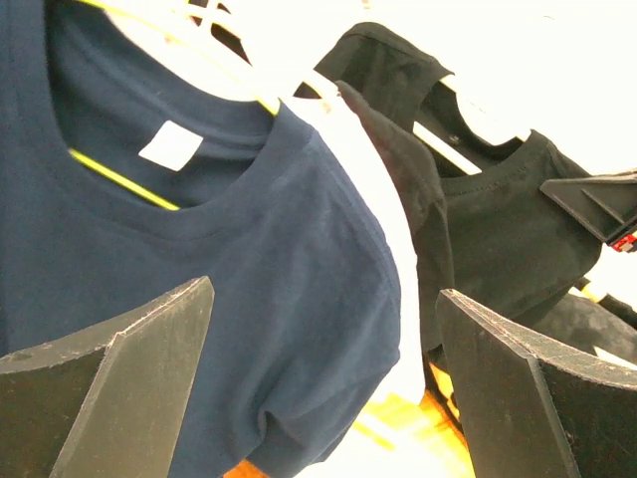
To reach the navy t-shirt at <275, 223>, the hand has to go left.
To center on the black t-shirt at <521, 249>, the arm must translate right.
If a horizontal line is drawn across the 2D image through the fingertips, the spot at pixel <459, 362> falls below it.
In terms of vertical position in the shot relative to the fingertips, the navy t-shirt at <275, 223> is further up.
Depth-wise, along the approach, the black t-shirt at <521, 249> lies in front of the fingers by 7.1 inches.
